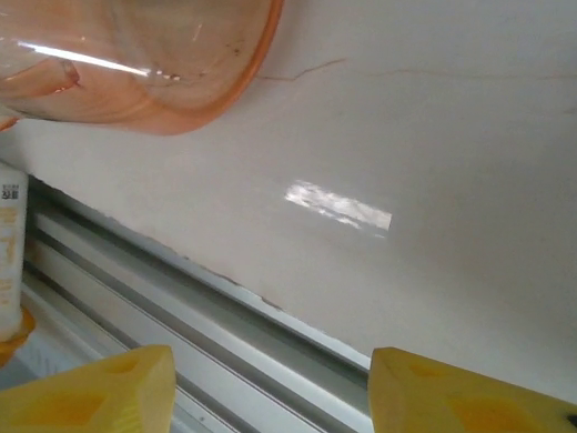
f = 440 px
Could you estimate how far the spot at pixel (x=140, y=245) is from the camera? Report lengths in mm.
Approximately 209 mm.
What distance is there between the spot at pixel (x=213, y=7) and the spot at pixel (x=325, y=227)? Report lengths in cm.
Approximately 8.0 cm.
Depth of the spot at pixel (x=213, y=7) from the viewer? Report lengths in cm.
Approximately 13.9 cm.
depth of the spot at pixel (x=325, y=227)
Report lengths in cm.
Approximately 13.8 cm.
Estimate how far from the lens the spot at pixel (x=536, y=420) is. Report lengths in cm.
Approximately 6.4 cm.
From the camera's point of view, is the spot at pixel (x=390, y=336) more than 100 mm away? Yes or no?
Yes.
